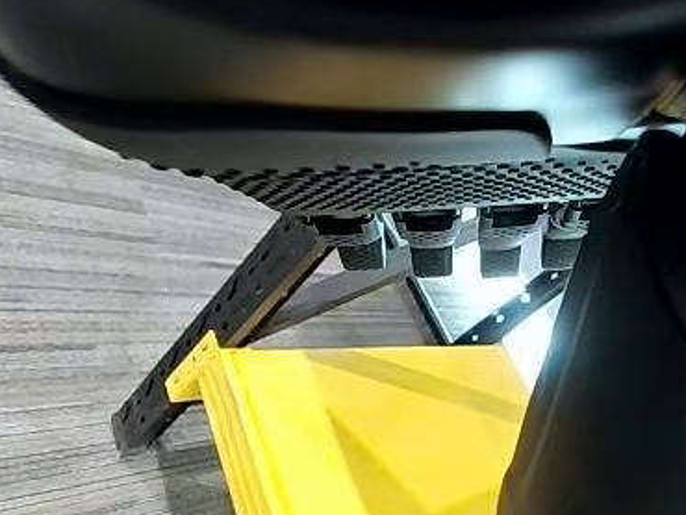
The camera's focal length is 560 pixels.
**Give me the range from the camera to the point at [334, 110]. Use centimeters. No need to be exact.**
6 cm from the camera.

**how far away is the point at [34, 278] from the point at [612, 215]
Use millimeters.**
Approximately 950 mm.

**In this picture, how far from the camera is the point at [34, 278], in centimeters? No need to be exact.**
90 cm or so.

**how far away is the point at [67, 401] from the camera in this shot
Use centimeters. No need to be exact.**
It's about 82 cm away.

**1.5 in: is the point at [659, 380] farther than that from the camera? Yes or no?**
yes

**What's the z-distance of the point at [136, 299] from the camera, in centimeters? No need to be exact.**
It's 97 cm away.

